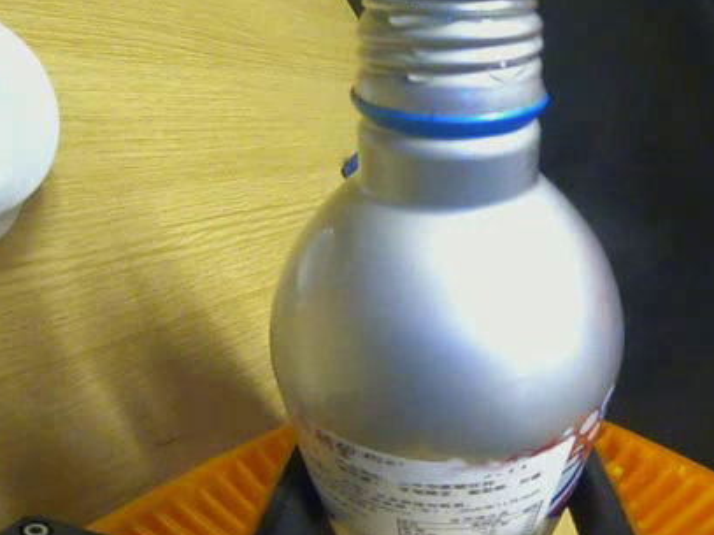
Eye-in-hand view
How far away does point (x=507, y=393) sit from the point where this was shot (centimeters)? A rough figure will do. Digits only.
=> 7
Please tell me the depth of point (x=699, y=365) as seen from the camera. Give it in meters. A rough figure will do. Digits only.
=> 0.39
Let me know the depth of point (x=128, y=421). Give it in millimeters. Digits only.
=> 202
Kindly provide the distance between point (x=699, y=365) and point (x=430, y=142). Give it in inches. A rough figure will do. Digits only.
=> 17
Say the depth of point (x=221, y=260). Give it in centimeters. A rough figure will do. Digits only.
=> 27
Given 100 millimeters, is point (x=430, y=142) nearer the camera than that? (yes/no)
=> yes
